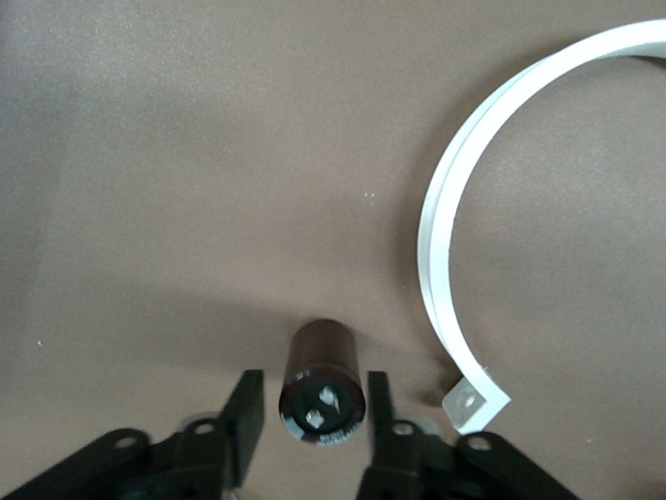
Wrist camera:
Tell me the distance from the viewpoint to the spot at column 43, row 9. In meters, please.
0.162m
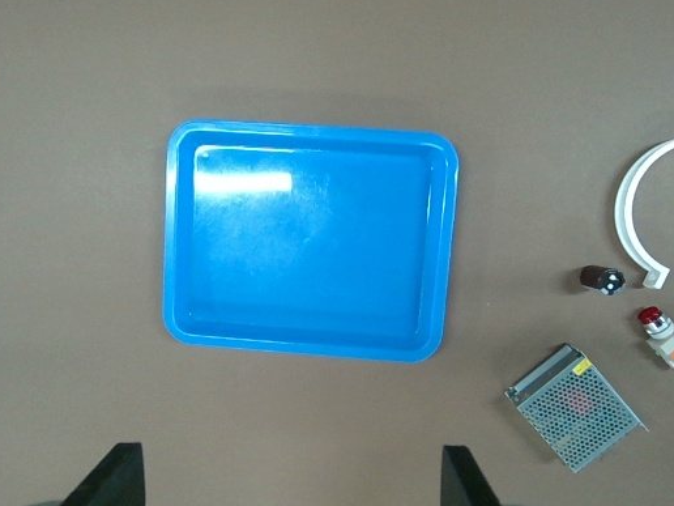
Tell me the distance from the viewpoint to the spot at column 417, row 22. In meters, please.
0.599m
